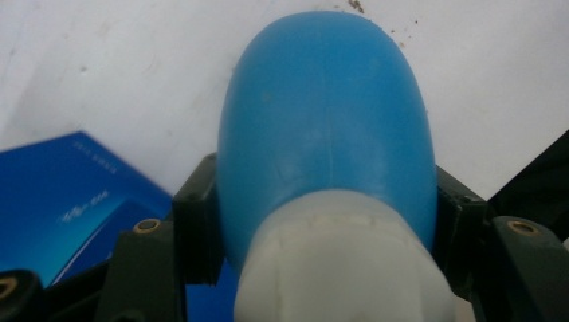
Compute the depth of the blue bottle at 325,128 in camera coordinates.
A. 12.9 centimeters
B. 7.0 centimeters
B
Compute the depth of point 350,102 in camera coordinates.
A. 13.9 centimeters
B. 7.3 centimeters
B
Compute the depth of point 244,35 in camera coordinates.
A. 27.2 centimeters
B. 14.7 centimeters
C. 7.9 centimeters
A
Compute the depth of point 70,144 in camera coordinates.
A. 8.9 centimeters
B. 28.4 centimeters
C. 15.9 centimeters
B
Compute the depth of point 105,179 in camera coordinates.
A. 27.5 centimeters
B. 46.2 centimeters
A
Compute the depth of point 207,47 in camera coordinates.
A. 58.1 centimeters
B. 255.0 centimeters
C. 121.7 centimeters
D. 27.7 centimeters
D
